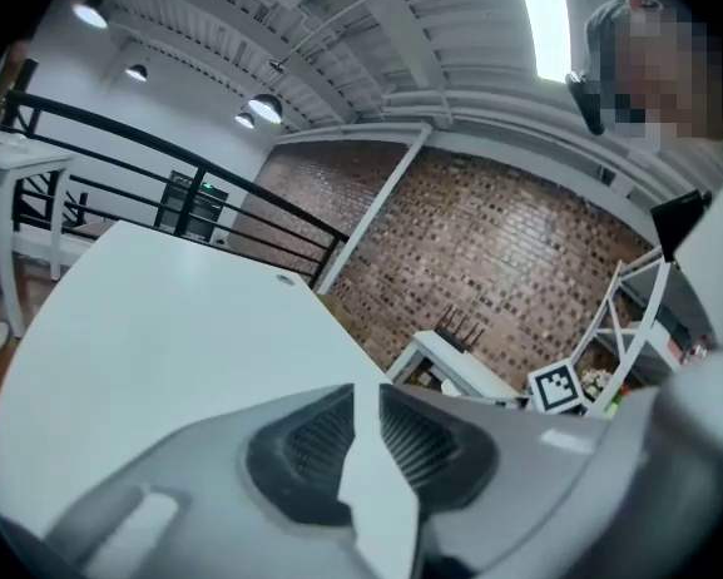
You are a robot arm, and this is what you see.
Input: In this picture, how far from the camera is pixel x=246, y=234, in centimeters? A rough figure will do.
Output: 132
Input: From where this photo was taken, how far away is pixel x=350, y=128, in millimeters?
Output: 2256
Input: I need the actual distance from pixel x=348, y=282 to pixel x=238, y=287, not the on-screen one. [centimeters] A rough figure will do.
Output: 157
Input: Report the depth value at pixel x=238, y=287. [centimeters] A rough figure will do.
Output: 38
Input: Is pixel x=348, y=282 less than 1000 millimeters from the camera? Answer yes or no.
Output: No.
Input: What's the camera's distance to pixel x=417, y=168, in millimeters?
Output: 1708
